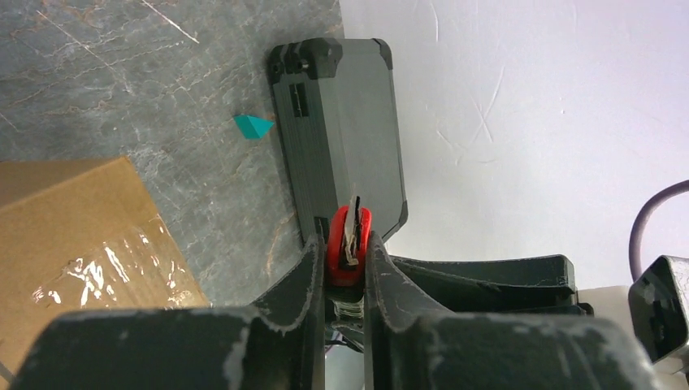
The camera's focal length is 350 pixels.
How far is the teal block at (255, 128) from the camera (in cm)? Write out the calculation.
Real size ≈ 3.9 cm
Endpoints: (236, 124), (267, 132)
Size in the image = √((267 - 236)² + (132 - 124)²) = 32 px
Depth = focal length × real size / size in the image = 350 × 3.9 / 32 = 42.7 cm
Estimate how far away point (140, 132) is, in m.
0.337
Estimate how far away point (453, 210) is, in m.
0.746
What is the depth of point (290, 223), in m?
0.541
